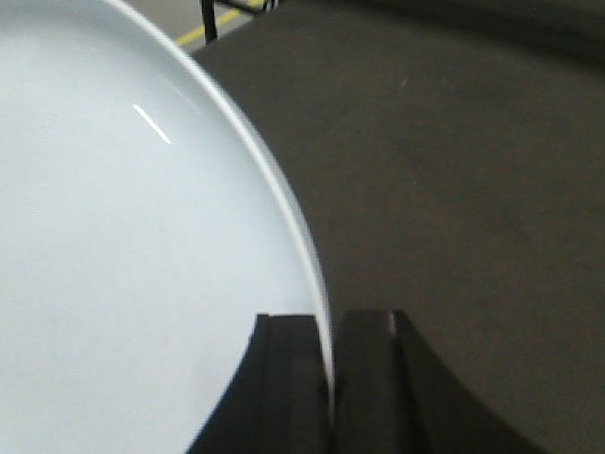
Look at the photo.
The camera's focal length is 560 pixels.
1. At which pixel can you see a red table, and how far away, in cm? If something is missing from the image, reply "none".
none
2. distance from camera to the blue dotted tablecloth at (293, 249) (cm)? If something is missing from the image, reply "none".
none
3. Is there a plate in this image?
yes
